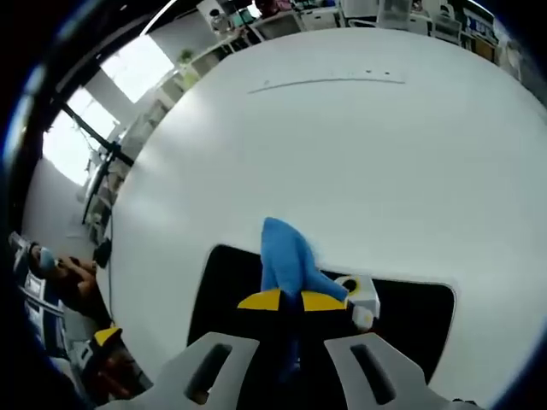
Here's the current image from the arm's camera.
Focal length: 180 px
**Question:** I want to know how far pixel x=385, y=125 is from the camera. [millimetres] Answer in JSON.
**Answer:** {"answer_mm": 171}

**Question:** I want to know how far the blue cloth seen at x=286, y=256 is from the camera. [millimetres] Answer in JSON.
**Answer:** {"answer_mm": 118}

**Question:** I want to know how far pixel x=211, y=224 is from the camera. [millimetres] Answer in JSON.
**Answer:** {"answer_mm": 197}

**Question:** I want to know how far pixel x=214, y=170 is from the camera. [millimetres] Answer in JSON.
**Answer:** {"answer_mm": 237}

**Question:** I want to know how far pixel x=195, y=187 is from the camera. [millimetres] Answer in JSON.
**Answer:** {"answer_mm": 238}

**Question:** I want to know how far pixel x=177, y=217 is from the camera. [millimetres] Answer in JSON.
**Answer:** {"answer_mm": 227}

